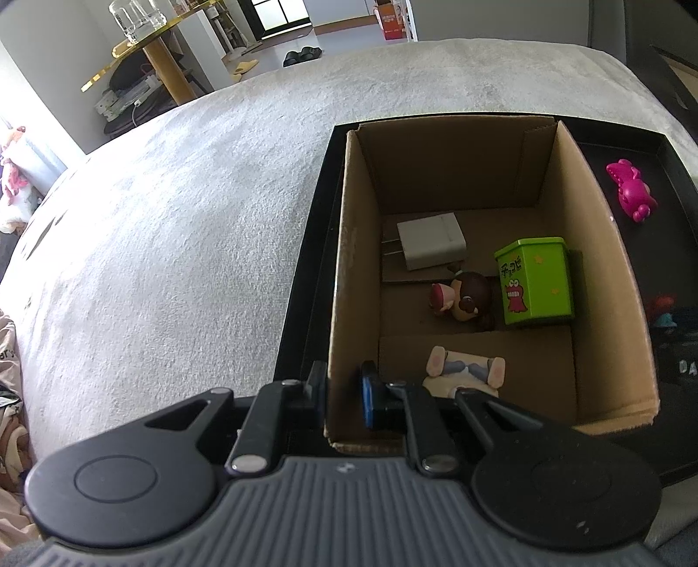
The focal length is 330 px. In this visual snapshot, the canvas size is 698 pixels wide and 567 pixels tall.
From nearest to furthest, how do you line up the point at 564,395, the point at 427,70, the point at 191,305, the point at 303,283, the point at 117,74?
1. the point at 564,395
2. the point at 303,283
3. the point at 191,305
4. the point at 427,70
5. the point at 117,74

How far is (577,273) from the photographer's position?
16.7 centimetres

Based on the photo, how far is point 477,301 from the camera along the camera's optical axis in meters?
0.194

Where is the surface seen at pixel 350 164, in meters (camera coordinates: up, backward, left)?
(0.076, -0.183, -0.003)

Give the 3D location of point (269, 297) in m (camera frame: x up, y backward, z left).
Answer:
(-0.004, -0.275, 0.065)

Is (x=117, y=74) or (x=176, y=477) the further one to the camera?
(x=117, y=74)

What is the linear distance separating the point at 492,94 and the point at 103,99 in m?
1.730

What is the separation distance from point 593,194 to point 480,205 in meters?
0.111

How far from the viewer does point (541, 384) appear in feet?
0.568

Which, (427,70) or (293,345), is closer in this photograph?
(293,345)

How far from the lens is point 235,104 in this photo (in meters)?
0.554

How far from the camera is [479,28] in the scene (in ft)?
3.349

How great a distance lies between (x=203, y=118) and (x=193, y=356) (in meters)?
0.542

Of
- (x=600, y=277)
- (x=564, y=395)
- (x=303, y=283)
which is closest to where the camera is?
(x=600, y=277)

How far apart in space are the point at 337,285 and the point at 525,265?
0.111 m

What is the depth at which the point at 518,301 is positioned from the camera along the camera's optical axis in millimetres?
174

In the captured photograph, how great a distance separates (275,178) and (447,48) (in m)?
0.442

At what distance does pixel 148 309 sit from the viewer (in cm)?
31.7

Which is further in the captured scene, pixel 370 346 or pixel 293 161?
pixel 293 161

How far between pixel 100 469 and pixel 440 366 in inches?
5.98

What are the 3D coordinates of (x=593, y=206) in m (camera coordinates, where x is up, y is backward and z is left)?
(0.048, -0.138, -0.140)

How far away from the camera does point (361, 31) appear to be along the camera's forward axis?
183.8 centimetres

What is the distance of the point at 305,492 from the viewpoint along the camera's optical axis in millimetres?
50
